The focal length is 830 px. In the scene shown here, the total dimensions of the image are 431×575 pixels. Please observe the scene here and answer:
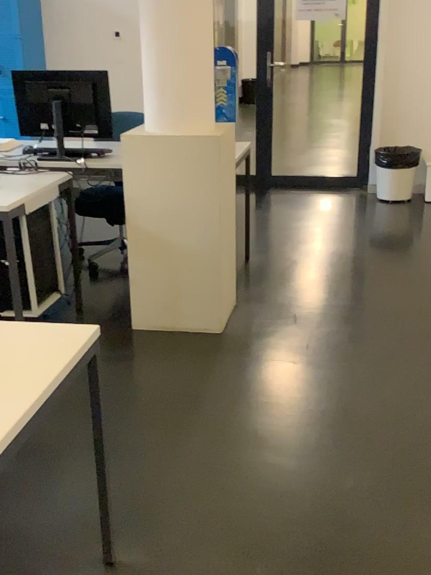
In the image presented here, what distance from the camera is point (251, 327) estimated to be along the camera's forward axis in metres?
4.14

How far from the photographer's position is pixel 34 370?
1.84 m

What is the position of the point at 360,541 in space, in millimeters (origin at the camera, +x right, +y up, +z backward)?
(430, -752, -2416)

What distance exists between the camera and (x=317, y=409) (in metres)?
3.26

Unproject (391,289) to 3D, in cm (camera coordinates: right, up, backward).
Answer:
(98, -1, -465)

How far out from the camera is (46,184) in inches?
159

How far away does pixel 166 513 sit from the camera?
257cm

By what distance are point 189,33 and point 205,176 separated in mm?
640

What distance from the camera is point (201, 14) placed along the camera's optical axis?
3.86m

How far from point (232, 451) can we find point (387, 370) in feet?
3.18

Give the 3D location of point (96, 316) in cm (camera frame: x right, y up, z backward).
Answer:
(-62, -15, -435)

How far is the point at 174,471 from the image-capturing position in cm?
283

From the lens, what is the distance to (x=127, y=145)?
155 inches

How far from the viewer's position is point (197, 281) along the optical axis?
4025 mm

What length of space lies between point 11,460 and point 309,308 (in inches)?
79.5
